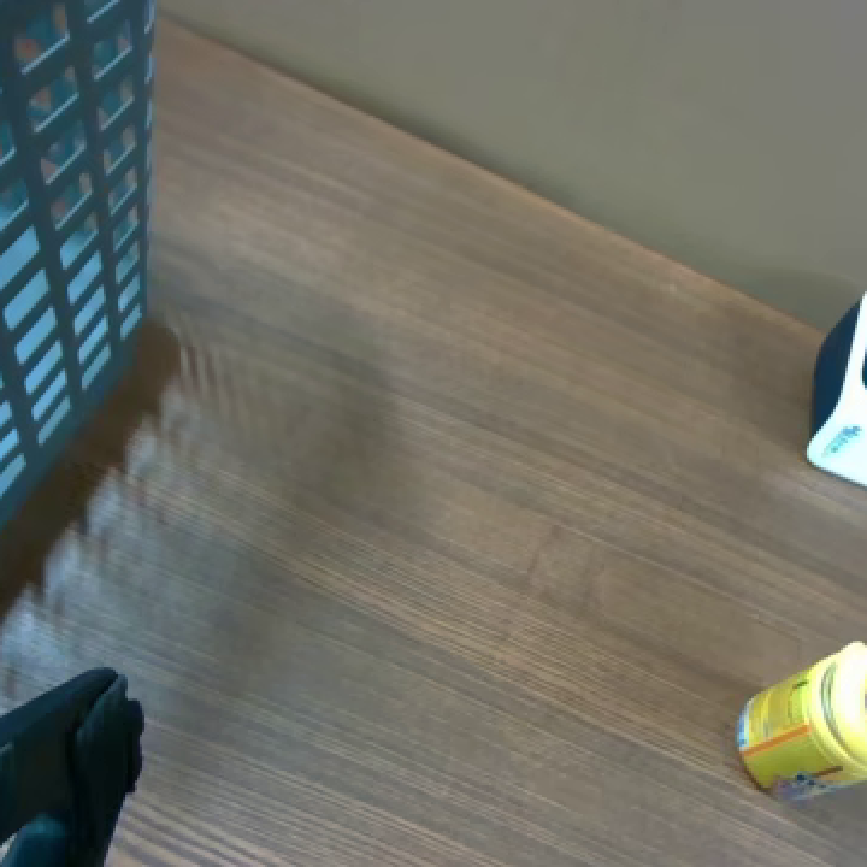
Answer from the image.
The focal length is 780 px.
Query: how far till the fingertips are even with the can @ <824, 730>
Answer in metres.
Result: 0.189 metres
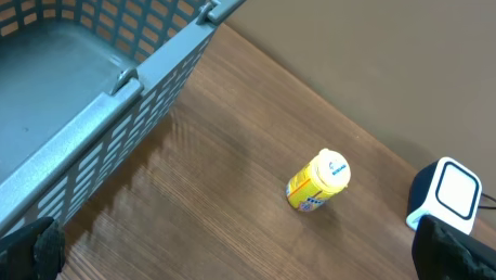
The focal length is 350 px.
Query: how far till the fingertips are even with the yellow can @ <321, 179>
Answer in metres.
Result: 0.309 metres
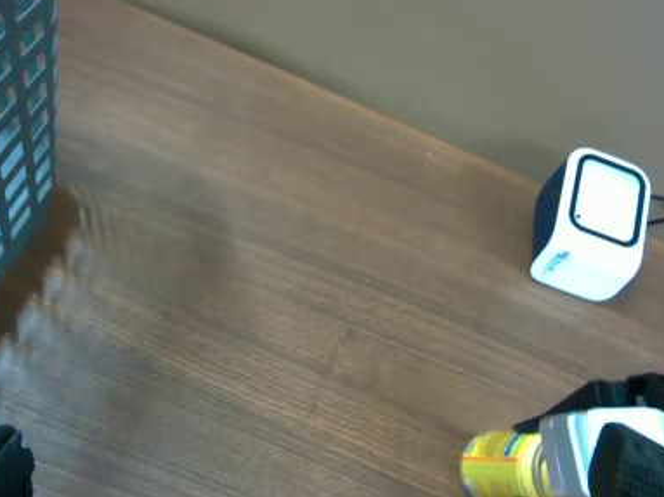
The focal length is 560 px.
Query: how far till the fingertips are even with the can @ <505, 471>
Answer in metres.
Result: 0.195 metres
